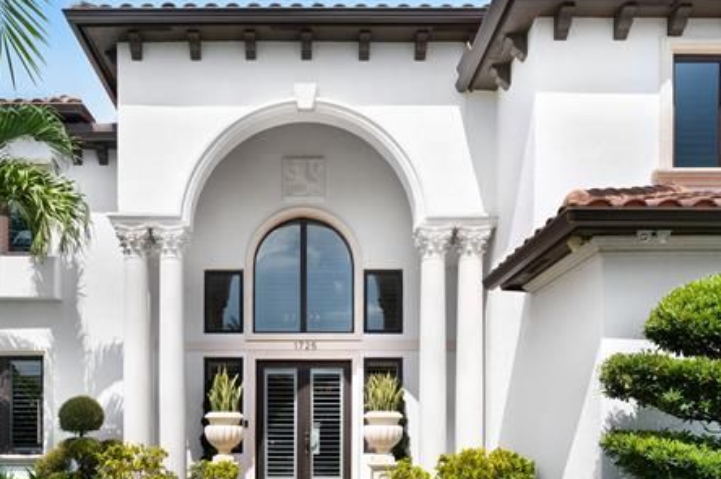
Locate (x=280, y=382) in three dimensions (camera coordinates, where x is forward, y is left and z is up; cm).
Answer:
(1582, 151, -267)

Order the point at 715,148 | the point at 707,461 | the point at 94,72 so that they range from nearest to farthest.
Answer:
the point at 707,461
the point at 715,148
the point at 94,72

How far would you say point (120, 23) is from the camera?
515 inches

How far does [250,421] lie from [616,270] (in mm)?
8535

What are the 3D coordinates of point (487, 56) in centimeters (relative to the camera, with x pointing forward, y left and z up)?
(1280, -186, 270)

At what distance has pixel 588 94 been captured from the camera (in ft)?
38.5

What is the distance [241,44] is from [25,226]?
5483mm

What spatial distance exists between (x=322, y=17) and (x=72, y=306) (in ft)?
23.2

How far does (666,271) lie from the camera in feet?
29.9

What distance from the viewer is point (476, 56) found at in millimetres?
12880

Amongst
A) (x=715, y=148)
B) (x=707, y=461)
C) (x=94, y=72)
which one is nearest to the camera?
(x=707, y=461)

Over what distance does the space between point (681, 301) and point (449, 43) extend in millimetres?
7099

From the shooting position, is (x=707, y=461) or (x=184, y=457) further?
(x=184, y=457)

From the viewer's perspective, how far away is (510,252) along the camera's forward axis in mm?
12853

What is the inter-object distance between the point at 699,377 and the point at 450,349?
7857mm

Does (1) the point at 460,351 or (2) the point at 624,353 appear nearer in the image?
(2) the point at 624,353

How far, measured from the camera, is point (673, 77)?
11978 millimetres

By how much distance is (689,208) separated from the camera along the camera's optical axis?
8470 millimetres

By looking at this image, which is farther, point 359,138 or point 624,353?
point 359,138

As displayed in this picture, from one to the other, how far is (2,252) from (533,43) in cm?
1011

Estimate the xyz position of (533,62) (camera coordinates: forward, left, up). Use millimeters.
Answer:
(11839, -2332, 2398)

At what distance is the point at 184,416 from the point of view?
13851 millimetres

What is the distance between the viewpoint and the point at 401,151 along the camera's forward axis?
551 inches
